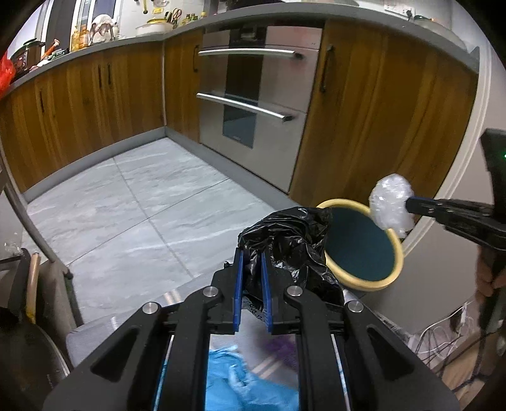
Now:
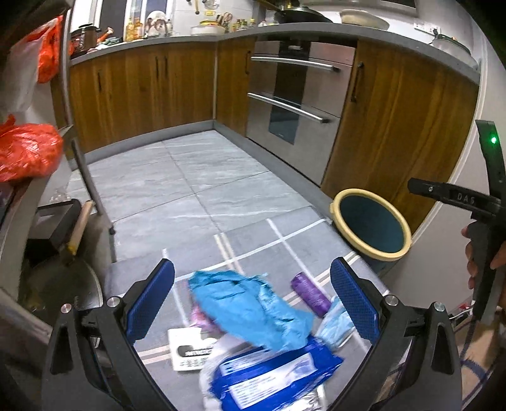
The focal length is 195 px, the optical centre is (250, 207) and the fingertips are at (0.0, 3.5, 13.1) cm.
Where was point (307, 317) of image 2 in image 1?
[293, 398]
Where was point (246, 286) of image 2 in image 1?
[213, 376]
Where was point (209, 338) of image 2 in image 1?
out of view
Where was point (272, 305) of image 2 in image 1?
[248, 391]
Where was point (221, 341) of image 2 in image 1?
out of view
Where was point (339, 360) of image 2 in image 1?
out of view
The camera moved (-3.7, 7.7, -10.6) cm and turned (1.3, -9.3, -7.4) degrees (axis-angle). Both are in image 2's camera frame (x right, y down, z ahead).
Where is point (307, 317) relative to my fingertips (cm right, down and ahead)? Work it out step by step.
Match in image 1: (293, 398)
Lens distortion: too large to triangulate
Estimated depth: about 23.7 cm
Right of the camera: about 8.0 cm
Down from the camera: about 15.8 cm
From the fingertips = (right, down, depth) - fingertips = (8.0, 15.8, 23.7) - (0.0, 3.5, 13.1) = (8.0, 12.3, 10.6) cm
Is that point where the fingertips would close? no
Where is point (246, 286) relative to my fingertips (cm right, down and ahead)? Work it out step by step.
Match in image 1: (213, 376)
Lens distortion: too large to triangulate
Estimated depth: about 28.0 cm
Right of the camera: about -0.7 cm
Down from the camera: about 12.2 cm
From the fingertips = (right, down, depth) - fingertips = (-0.7, 12.2, 28.0) - (0.0, 3.5, 13.1) = (-0.7, 8.7, 14.9) cm
Is that point where the fingertips would close? no
